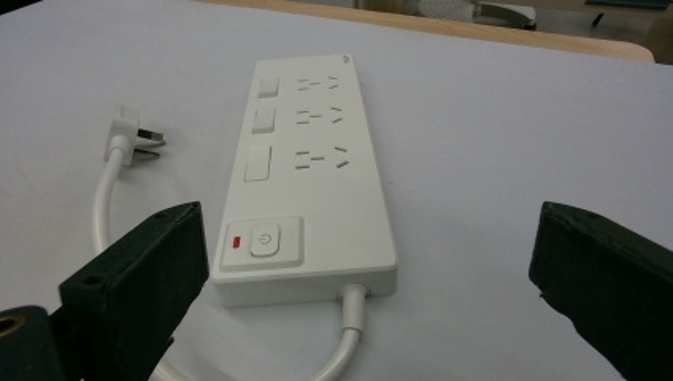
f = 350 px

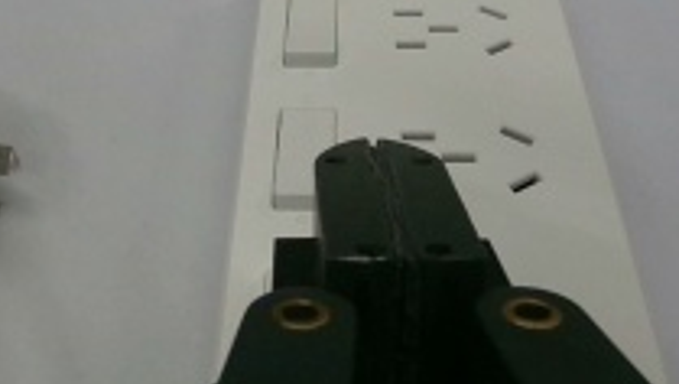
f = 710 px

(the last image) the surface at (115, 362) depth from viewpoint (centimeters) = 16.0
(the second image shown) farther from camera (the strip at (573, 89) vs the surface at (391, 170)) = strip at (573, 89)
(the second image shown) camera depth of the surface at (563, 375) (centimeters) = 6.5
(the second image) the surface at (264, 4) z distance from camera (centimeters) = 19.5
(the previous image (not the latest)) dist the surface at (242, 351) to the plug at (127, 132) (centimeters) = 16.1
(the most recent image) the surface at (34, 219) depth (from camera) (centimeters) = 18.1
